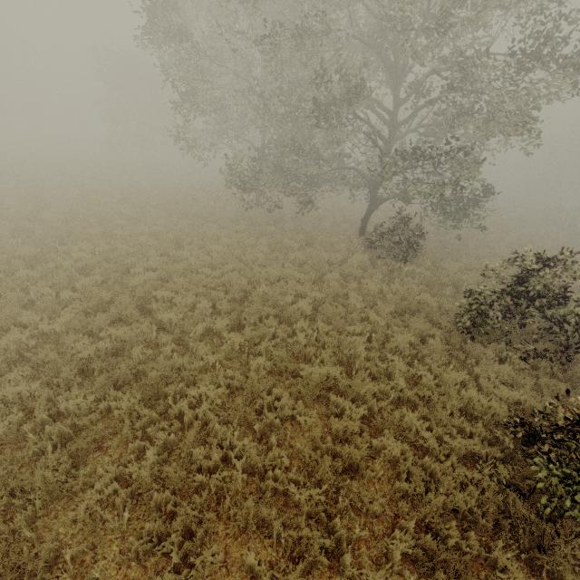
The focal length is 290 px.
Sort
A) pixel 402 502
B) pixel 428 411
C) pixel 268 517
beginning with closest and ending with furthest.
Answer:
1. pixel 268 517
2. pixel 402 502
3. pixel 428 411

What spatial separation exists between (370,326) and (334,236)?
9.47 m

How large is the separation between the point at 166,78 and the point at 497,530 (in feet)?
66.4

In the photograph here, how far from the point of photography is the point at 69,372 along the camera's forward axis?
5730 millimetres

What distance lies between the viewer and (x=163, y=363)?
6195 millimetres

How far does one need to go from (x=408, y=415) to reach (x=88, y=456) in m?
5.59

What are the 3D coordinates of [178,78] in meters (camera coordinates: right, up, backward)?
(-5.62, 10.63, -14.56)

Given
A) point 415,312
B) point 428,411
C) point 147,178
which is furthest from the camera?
point 147,178

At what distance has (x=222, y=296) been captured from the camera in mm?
9031

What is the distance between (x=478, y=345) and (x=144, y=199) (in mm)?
20141

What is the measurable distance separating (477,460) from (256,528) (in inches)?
167

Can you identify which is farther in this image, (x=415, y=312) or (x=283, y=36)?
(x=283, y=36)

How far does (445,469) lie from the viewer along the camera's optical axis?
500cm

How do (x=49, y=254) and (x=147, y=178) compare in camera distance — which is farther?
(x=147, y=178)

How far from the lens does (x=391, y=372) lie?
23.5 ft

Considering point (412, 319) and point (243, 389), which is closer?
point (243, 389)

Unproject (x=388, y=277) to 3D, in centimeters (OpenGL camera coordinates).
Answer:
(431, 54, -1272)

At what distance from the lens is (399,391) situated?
6555 millimetres

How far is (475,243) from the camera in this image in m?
19.3

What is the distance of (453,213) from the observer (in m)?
14.3
